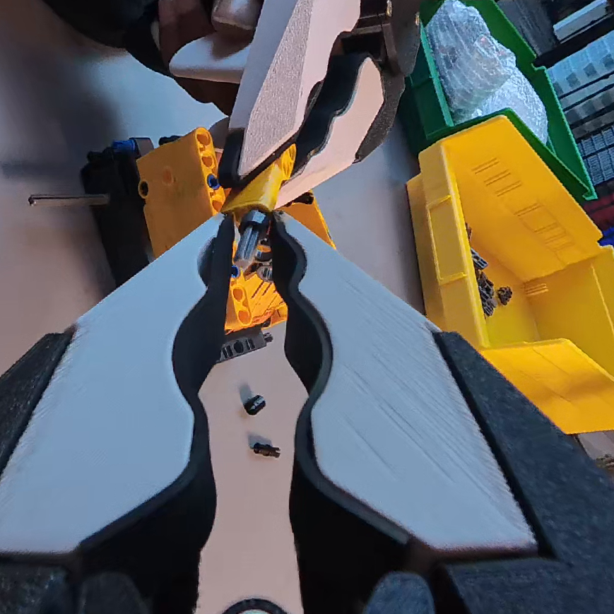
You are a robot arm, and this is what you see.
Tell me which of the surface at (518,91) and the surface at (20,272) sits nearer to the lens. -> The surface at (20,272), it seems.
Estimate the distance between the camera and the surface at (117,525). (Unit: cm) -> Approximately 6.5 centimeters.
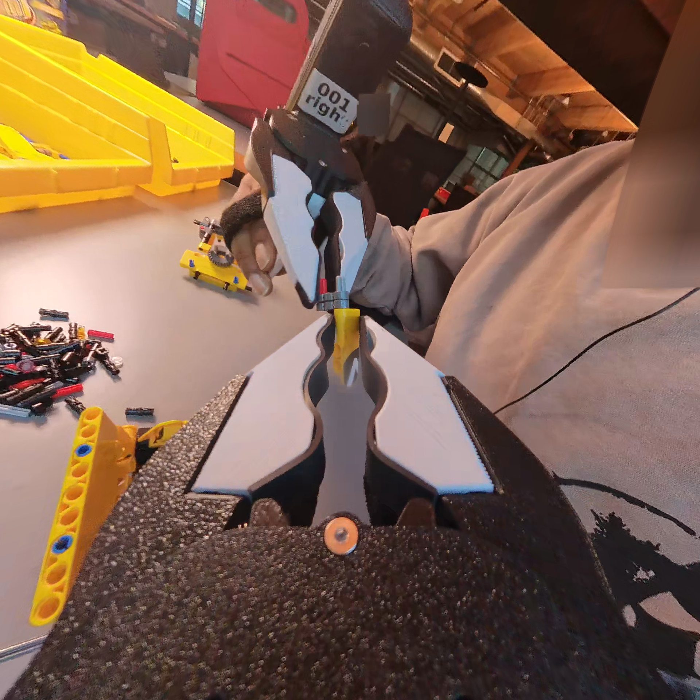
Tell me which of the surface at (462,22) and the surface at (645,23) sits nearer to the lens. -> The surface at (645,23), it seems.
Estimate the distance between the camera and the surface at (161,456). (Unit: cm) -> Approximately 7.0 centimeters.
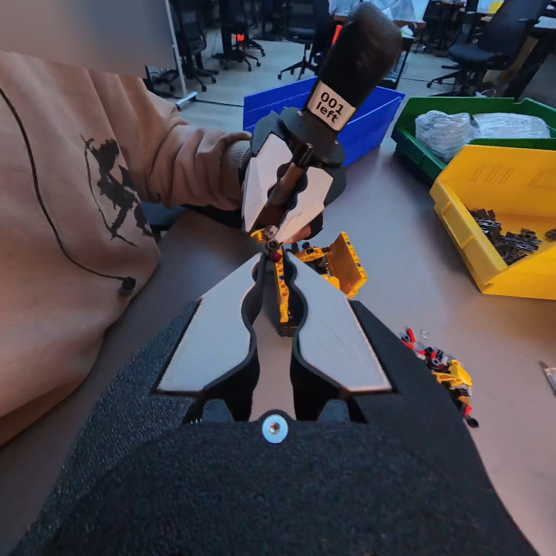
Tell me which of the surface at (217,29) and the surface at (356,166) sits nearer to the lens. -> The surface at (356,166), it seems.
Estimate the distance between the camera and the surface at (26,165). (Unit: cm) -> Approximately 17.3 centimeters.
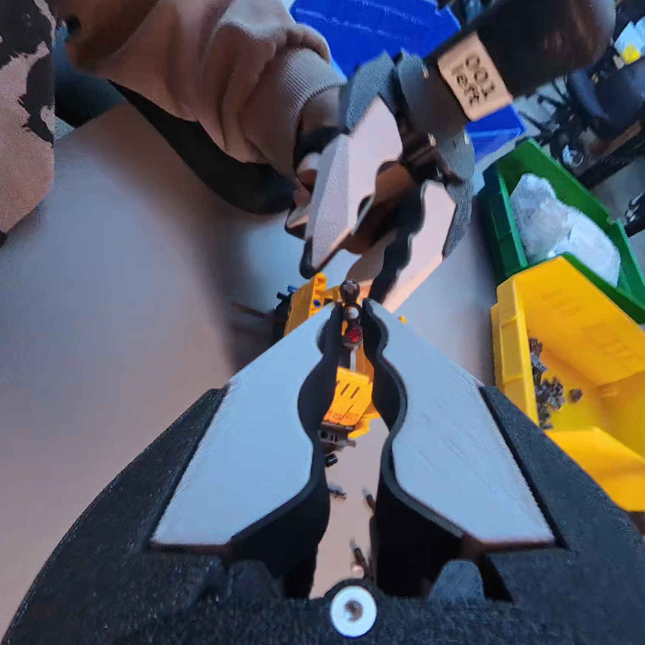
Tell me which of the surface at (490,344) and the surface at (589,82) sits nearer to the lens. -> The surface at (490,344), it seems.
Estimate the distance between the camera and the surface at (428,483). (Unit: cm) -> Approximately 6.9 centimeters.
